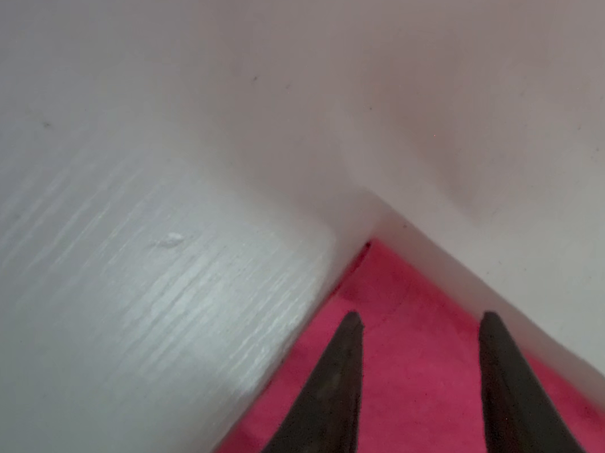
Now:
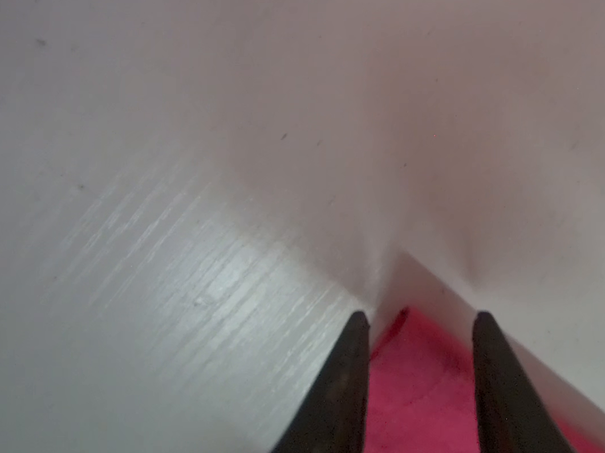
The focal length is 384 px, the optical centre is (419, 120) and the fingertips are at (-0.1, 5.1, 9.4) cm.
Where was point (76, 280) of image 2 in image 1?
[40, 218]
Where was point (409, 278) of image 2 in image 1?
[373, 214]
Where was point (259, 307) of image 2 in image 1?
[229, 244]
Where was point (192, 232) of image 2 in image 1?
[163, 171]
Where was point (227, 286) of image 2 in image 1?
[199, 223]
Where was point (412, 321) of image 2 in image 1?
[375, 251]
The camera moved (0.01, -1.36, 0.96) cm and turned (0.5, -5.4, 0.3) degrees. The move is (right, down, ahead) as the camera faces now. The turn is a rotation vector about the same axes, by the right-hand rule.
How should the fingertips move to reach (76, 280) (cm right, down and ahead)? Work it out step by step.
Match in image 1: (40, 218)
Lens distortion: small
Corrected for the turn = (40, 218) rotated by (-0.5, 5.4, -0.3) degrees = (105, 215)
Parallax in y = 215 - 280 = -65 px
Pixels from centre = 215 - 120 = 95 px
Depth = (focal length · move down - pixels from centre · move ahead) / parallax = (384 · (-1.36) - 95 · 0.96) / (-65) = (-522.24 - 91.2) / (-65) = -613.44 / (-65) = 9.4 cm
Right of the camera ≈ -8.5 cm
Down from the camera ≈ 3.7 cm
From the fingertips = (right, down, depth) - fingertips = (-8.5, 3.7, 9.4) - (-0.1, 5.1, 9.4) = (-8.4, -1.4, 0.0) cm
If I closed now, would that point be between the fingertips? no
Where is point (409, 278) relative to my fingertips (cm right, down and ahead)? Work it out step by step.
Match in image 1: (373, 214)
Lens distortion: small
Corrected for the turn = (373, 214) rotated by (-0.5, 5.4, -0.3) degrees = (410, 217)
Parallax in y = 217 - 278 = -61 px
Pixels from centre = 217 - 120 = 97 px
Depth = (focal length · move down - pixels from centre · move ahead) / parallax = (384 · (-1.36) - 97 · 0.96) / (-61) = (-522.24 - 93.12) / (-61) = -615.36 / (-61) = 10.1 cm
Right of the camera ≈ -0.3 cm
Down from the camera ≈ 3.9 cm
From the fingertips = (right, down, depth) - fingertips = (-0.3, 3.9, 10.1) - (-0.1, 5.1, 9.4) = (-0.2, -1.2, 0.7) cm
If I closed now, would that point be between the fingertips? maybe
